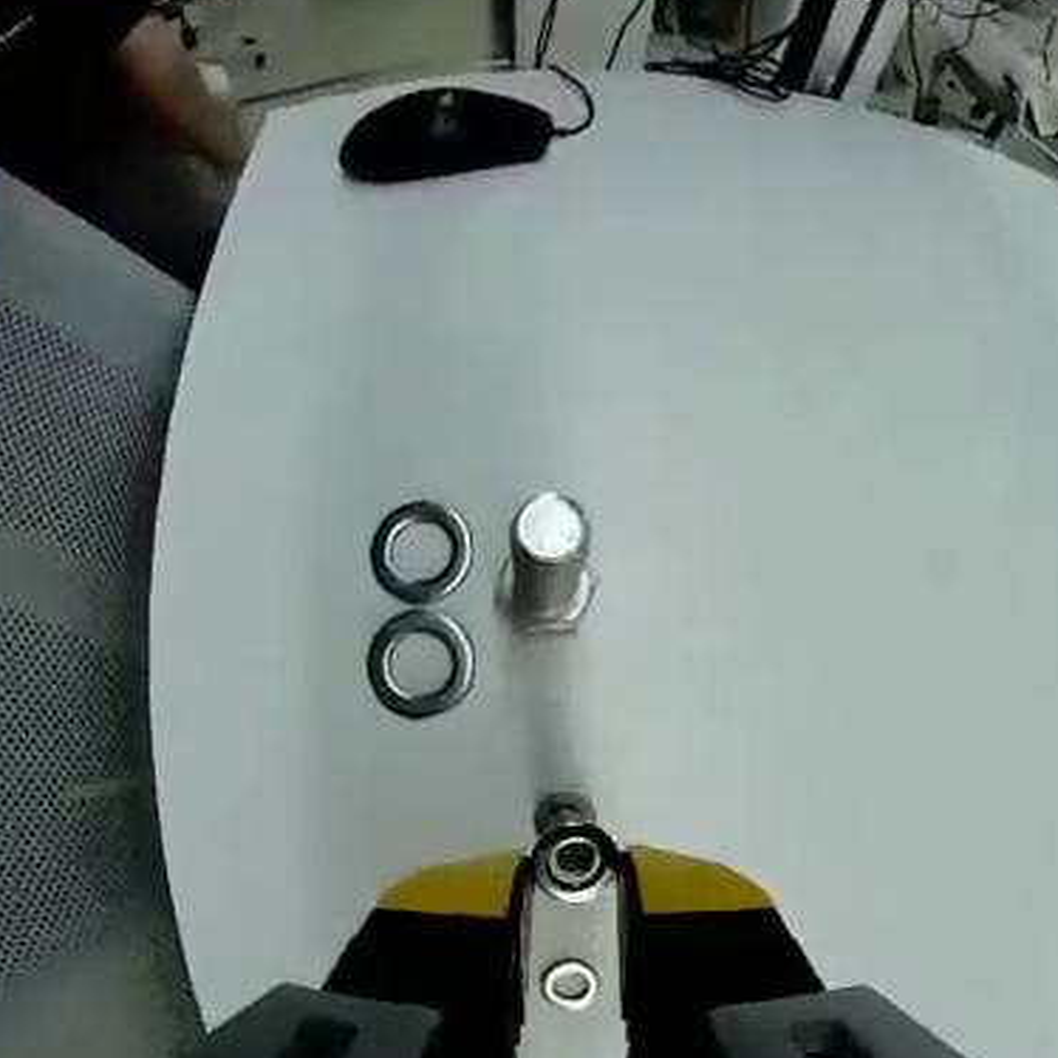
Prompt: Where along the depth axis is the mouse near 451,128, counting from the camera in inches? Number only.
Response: 9.1

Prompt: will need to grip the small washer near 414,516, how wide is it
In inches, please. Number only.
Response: 1.4

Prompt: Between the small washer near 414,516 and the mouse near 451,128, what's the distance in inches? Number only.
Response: 8.2

